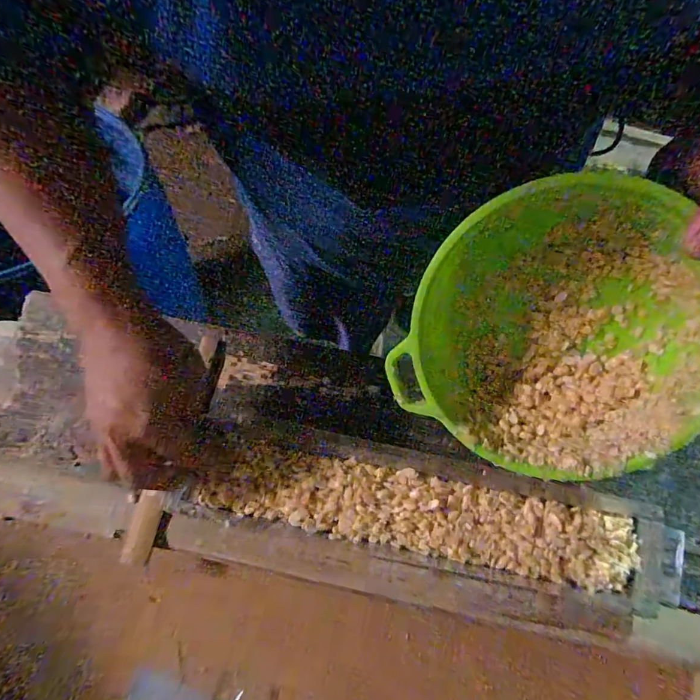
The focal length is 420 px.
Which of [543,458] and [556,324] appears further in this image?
[556,324]

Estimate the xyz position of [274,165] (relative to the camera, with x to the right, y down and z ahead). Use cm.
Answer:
(-6.6, -16.4, 39.1)

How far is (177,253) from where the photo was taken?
1.266ft

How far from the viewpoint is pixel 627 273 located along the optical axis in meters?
0.316

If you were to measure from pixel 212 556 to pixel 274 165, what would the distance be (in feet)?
1.209

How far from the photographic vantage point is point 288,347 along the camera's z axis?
1.399 feet

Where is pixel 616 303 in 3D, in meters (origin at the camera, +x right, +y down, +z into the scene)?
(0.220, -0.038, 0.328)

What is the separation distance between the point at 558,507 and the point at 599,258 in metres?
0.208

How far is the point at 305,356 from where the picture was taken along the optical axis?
0.426 meters

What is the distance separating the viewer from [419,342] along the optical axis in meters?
0.310

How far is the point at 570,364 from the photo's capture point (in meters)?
0.349

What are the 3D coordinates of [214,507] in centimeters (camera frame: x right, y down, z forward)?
(-11.6, 13.7, 36.3)

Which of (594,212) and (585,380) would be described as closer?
(594,212)

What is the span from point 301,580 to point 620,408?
324mm

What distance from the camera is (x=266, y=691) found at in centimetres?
39.6

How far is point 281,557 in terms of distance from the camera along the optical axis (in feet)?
1.258

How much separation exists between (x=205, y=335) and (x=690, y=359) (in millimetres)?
398

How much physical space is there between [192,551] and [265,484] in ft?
0.364

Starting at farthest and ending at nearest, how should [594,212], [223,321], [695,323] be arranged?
[223,321] > [594,212] > [695,323]

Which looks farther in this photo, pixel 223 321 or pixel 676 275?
pixel 223 321

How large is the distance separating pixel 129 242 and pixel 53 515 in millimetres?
279

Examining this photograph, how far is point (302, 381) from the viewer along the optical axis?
422mm

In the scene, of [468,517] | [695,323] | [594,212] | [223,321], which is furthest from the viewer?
[223,321]
